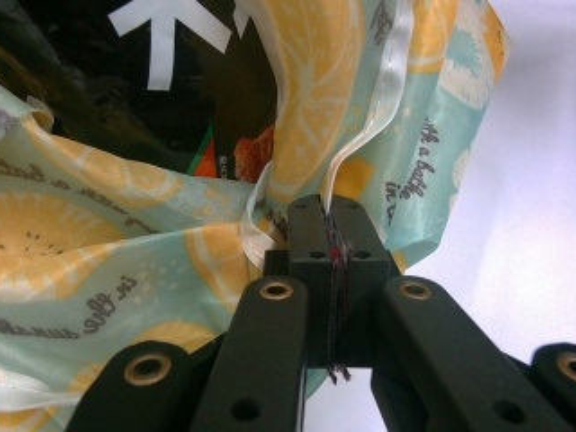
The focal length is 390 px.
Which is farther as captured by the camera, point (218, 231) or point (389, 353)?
point (218, 231)

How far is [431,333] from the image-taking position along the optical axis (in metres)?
0.061

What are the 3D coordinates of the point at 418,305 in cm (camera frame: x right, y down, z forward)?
(2.3, 1.5, 6.8)

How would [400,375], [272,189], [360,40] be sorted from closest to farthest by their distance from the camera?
[400,375]
[360,40]
[272,189]

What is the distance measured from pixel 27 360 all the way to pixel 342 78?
10.3cm

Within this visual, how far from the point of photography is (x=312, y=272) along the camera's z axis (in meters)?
0.078

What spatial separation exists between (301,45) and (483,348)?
7.6 centimetres

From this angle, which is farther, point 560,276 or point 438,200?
point 560,276

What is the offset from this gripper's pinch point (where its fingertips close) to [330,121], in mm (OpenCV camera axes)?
(1, -26, -14)

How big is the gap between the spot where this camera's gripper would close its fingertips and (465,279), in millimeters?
89

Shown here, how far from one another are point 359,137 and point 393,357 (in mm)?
50

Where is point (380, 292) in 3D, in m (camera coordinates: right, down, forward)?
(0.017, 0.014, 0.074)

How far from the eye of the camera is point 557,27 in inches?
10.09

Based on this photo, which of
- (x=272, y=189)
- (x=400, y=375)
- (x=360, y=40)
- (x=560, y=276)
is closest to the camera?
(x=400, y=375)

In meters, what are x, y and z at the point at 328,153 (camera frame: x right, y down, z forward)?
(0.010, -0.016, 0.099)

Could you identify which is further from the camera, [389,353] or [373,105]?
[373,105]

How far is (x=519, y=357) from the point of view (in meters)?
0.148

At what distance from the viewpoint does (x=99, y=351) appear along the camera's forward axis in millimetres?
96

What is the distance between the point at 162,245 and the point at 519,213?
0.538ft

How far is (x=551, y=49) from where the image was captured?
0.803 ft

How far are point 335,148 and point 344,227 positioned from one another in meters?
0.021

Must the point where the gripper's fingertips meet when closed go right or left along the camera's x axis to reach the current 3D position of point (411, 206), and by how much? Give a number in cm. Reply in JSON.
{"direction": "right", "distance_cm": 2.2}

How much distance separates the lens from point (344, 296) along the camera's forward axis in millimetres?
80

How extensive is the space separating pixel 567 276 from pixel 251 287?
0.515 ft

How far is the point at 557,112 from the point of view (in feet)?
0.710

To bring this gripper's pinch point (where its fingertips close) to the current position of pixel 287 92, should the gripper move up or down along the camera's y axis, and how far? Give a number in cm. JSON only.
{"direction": "up", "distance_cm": 3.5}

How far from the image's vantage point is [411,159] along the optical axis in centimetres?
9.8
